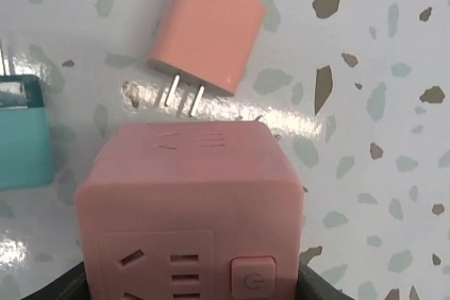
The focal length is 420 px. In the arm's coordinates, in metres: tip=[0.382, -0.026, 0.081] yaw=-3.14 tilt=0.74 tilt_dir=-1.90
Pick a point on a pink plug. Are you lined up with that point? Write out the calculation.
Pink plug: at (190, 245)
Going straight down, the gripper lands at: (195, 263)
Error right in the picture ≈ -0.011 m
Error up in the picture ≈ 0.018 m
Picture right, in the arm's axes = (cos(yaw), sin(yaw)) = (cos(-3.14), sin(-3.14)) = (-1.000, -0.002)
Picture up, in the arm's axes = (-sin(yaw), cos(yaw)) = (0.002, -1.000)
Move = error right × picture right + error up × picture up = -0.011 × (-1.000, -0.002) + 0.018 × (0.002, -1.000) = (0.011, -0.018) m
New position = tip + move = (0.382, -0.026) + (0.011, -0.018) = (0.393, -0.044) m
Length of the move = √(0.011² + (-0.018)²) = 0.021 m
Lined up (within 0.02 m)? 0.021 ≥ 0.02, so no
